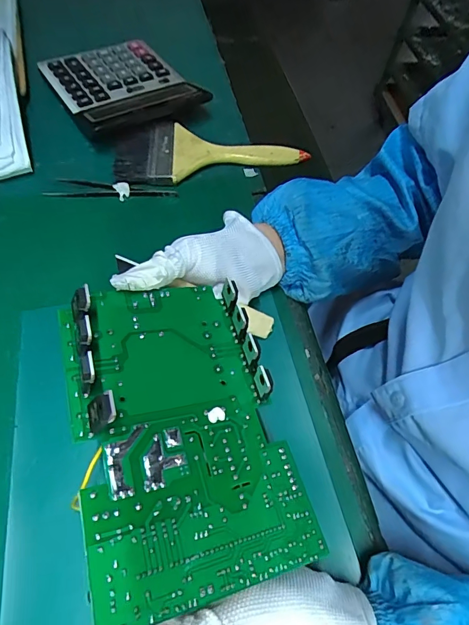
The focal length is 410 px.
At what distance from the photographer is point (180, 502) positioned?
20.7 cm

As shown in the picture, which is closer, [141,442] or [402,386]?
[141,442]

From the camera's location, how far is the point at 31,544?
274mm

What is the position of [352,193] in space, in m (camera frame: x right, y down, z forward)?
(0.105, -0.107, 0.370)

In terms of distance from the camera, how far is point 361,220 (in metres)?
0.361

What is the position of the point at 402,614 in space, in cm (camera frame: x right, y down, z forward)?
(8.8, 15.7, 21.4)

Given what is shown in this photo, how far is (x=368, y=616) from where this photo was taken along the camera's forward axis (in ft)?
0.701

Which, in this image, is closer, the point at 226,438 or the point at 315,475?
the point at 226,438

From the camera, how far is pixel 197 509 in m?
0.207

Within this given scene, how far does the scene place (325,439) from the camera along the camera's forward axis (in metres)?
0.314

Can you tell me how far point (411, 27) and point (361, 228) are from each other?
5.299 feet

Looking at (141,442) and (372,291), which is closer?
(141,442)

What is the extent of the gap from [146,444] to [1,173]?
346mm

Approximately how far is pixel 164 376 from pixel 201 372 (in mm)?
23

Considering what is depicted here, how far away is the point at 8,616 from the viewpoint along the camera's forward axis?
25.9cm

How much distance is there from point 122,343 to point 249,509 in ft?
0.387

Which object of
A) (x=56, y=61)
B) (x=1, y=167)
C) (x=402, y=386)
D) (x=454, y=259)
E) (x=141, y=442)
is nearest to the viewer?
(x=141, y=442)

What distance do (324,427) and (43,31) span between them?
91.0cm

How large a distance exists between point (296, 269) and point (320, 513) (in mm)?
191

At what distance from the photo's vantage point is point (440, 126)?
1.028 feet

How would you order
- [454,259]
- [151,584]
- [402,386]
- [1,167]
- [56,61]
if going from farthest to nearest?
[56,61], [1,167], [402,386], [454,259], [151,584]

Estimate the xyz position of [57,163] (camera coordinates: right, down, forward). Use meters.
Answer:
(-0.190, -0.160, 0.441)

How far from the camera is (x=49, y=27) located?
78.3cm
